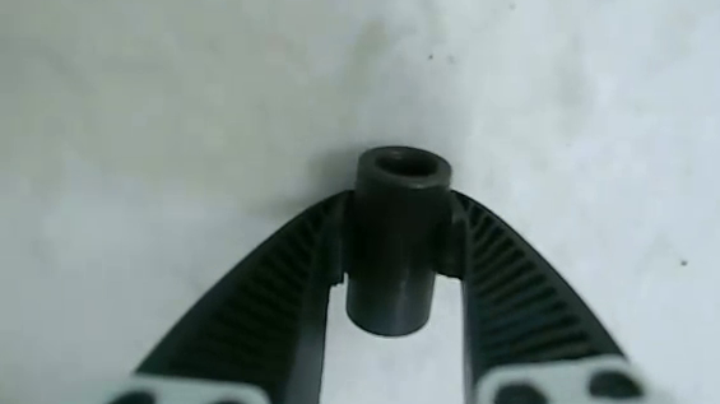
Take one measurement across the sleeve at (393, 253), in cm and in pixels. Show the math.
Actual span ≈ 4.3 cm
Edge pixels: (379, 334), (412, 147)
Span in pixels = √((412 - 379)² + (334 - 147)²) = 190 px
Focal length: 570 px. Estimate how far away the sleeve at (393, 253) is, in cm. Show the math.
Depth = focal length × actual span / span in pixels = 570 × 4.3 / 190 = 12.9 cm
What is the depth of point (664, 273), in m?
0.160
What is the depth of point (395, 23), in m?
0.129
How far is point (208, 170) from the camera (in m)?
0.140
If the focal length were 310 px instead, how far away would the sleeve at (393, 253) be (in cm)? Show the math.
Depth = focal length × actual span / span in pixels = 310 × 4.3 / 190 = 7.0 cm
